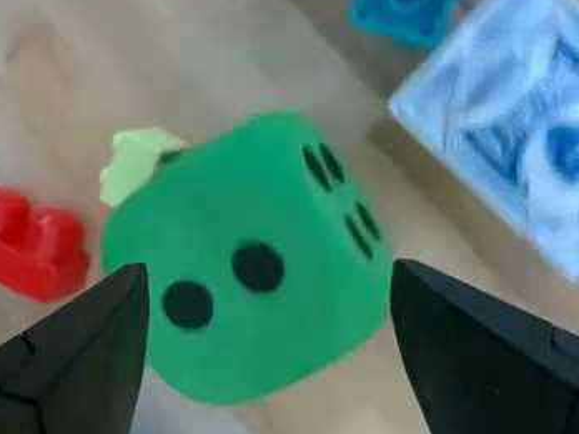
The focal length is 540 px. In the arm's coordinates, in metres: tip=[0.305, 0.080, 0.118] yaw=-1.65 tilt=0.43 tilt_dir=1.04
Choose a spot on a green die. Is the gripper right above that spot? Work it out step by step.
Green die: at (250, 230)
Spot straight below the gripper: (336, 234)
Offset right in the image ~ -0.023 m
Offset up in the image ~ 0.001 m
Image right, in the arm's axes = (cos(yaw), sin(yaw)) = (cos(-1.65), sin(-1.65)) = (-0.079, -0.997)
Image up, in the arm's axes = (-sin(yaw), cos(yaw)) = (0.997, -0.079)
Move = offset right * image right + offset up * image up = -0.023 * (-0.079, -0.997) + 0.001 * (0.997, -0.079) = (0.003, 0.023) m
Goal = tip + move = (0.305, 0.080) + (0.003, 0.023) = (0.308, 0.103) m
Length of the move = sqrt(0.003**2 + 0.023**2) = 0.023 m
Lined up (within 0.02 m)? 0.023 >= 0.02, so no
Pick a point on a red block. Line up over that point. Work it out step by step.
Red block: at (17, 243)
Spot straight below the gripper: (336, 234)
Offset right in the image ~ -0.158 m
Offset up in the image ~ -0.029 m
Image right, in the arm's axes = (cos(yaw), sin(yaw)) = (cos(-1.65), sin(-1.65)) = (-0.079, -0.997)
Image up, in the arm's axes = (-sin(yaw), cos(yaw)) = (0.997, -0.079)
Move = offset right * image right + offset up * image up = -0.158 * (-0.079, -0.997) + (-0.029) * (0.997, -0.079) = (-0.016, 0.160) m
Goal = tip + move = (0.305, 0.080) + (-0.016, 0.160) = (0.289, 0.240) m
Length of the move = sqrt((-0.016)**2 + 0.160**2) = 0.161 m
Lined up before the move (within 0.02 m)? 0.161 >= 0.02, so no
